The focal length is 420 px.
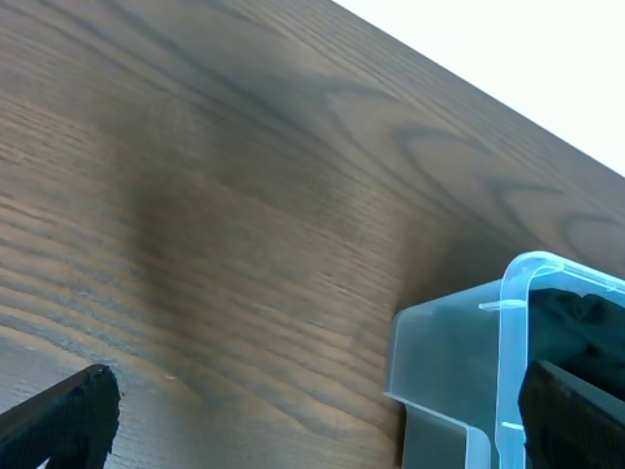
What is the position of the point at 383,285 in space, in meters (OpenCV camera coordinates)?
(0.056, 0.041, 0.336)

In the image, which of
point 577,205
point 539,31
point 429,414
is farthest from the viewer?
point 577,205

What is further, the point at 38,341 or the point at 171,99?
the point at 171,99

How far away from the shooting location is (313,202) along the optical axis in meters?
0.33

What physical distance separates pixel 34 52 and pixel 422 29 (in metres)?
0.31

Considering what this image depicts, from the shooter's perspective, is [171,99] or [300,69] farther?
[300,69]

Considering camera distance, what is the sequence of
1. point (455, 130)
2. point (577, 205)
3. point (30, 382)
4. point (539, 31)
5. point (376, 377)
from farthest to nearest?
point (577, 205)
point (455, 130)
point (539, 31)
point (376, 377)
point (30, 382)

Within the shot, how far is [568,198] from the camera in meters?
0.45

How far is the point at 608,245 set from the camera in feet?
1.50

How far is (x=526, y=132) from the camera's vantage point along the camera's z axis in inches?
17.57

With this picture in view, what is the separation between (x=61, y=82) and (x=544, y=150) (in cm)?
45.0

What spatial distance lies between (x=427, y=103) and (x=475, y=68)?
0.205ft

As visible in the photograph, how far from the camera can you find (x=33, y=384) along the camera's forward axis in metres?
0.23

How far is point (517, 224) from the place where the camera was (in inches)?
16.13

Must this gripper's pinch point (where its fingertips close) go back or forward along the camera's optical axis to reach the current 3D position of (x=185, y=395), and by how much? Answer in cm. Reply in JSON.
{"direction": "forward", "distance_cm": 16.7}

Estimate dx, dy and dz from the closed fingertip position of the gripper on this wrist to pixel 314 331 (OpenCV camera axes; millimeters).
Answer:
(3, 36, 210)

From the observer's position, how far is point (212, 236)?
29.2 cm

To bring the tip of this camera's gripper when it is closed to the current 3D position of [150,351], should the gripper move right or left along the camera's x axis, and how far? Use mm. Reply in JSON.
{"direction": "left", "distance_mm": 99}

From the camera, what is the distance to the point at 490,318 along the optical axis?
0.23m

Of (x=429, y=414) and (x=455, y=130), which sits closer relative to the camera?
(x=429, y=414)

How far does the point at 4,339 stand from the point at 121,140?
0.14 meters

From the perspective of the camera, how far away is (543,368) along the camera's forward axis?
88 millimetres

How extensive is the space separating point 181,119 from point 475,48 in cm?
27.3

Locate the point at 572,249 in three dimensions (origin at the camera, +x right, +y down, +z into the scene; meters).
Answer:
(0.266, 0.015, 0.432)

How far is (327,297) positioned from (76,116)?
211 mm

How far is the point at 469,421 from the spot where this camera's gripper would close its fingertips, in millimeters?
173

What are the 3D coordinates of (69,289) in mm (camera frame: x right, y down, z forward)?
(-146, 33, 251)
